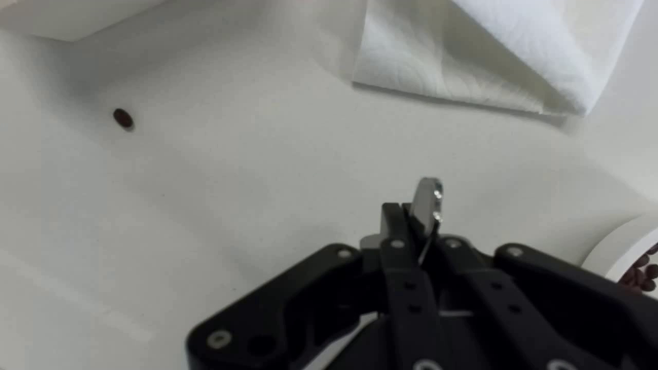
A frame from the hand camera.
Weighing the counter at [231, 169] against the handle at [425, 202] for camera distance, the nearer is the handle.
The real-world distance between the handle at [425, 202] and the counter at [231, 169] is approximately 5 inches.
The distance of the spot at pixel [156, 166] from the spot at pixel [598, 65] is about 10 inches.
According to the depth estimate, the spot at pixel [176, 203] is 9 inches from the camera.
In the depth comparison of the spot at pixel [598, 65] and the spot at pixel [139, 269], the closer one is the spot at pixel [598, 65].
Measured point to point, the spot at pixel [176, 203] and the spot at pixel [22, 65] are 4 inches apart.
